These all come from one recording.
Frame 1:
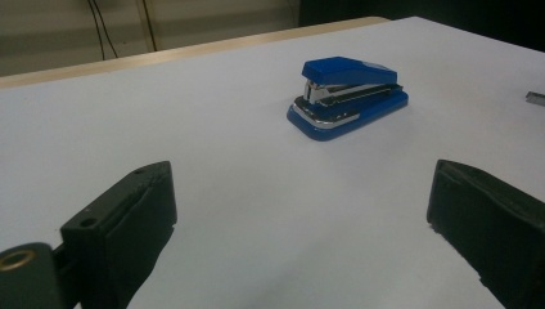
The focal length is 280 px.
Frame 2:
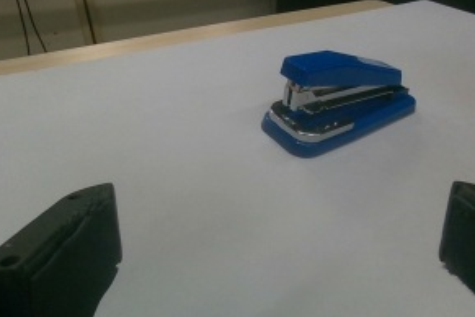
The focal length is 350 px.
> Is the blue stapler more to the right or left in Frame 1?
right
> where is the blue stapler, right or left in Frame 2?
right
